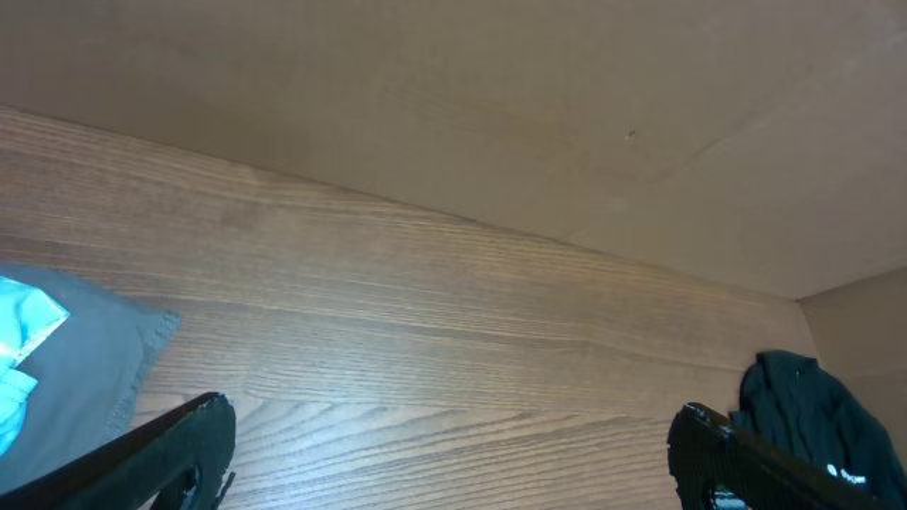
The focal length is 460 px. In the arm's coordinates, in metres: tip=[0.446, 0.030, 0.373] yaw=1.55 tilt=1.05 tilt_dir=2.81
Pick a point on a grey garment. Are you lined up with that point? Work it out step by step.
Grey garment: pixel (89, 366)
Where the gripper would land if lowered vertically: (237, 487)
Offset right in the picture: about -0.120 m
Offset up in the picture: about 0.071 m
Picture right, in the arm's axes = (cos(yaw), sin(yaw)) = (cos(1.55), sin(1.55)) = (0.021, 1.000)
Picture up, in the arm's axes = (-sin(yaw), cos(yaw)) = (-1.000, 0.021)
Move = offset right * picture right + offset up * picture up = -0.120 * (0.021, 1.000) + 0.071 * (-1.000, 0.021) = (-0.074, -0.119) m
Target = tip + move = (0.446, 0.030) + (-0.074, -0.119) = (0.372, -0.089) m
Length of the move = sqrt((-0.074)^2 + (-0.119)^2) = 0.140 m
Lined up (within 0.02 m)? 0.140 >= 0.02, so no
